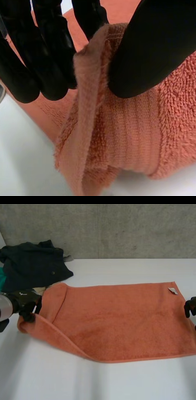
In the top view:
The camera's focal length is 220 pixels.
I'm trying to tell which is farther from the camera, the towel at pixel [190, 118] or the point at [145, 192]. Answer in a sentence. As for the towel at pixel [190, 118] and the point at [145, 192], the farther away is the point at [145, 192].
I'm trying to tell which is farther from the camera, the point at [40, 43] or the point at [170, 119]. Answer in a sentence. As for the point at [40, 43] and the point at [170, 119], the farther away is the point at [170, 119].
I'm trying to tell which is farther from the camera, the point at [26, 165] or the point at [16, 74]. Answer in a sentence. As for the point at [26, 165] and the point at [16, 74], the farther away is the point at [26, 165].
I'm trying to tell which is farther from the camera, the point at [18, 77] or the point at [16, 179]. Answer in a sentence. As for the point at [18, 77] and the point at [16, 179], the farther away is the point at [16, 179].
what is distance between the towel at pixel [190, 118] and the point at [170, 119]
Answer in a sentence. The towel at pixel [190, 118] and the point at [170, 119] are 1.5 cm apart.
